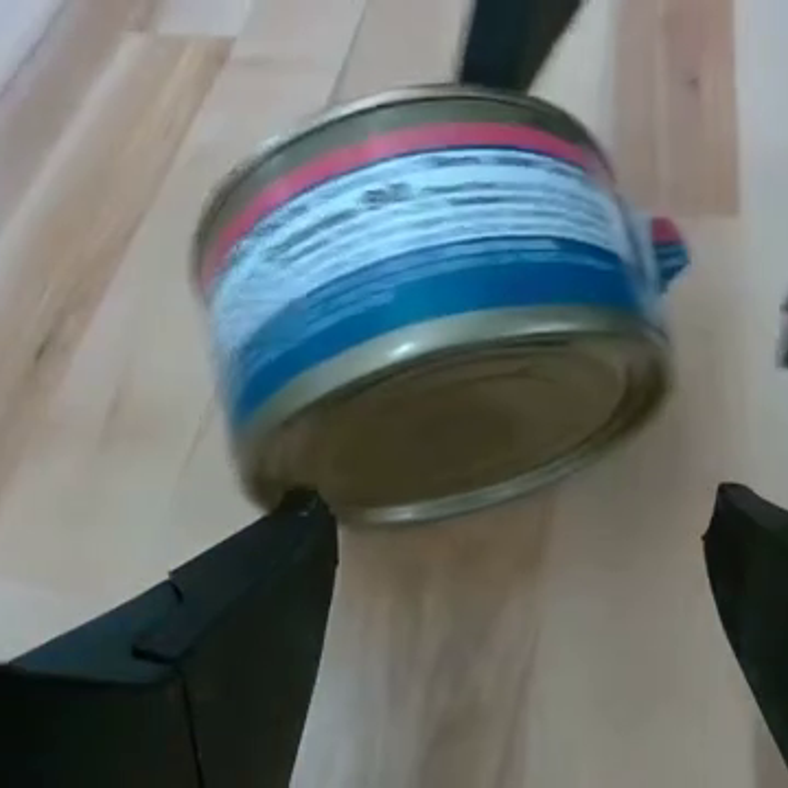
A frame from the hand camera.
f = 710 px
**To line the hand up with the tin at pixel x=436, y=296, how far left or right, and how far up or down?**
left 0.012 m, up 0.036 m

**How far is the tin from me, looking through this camera?**
0.095 m

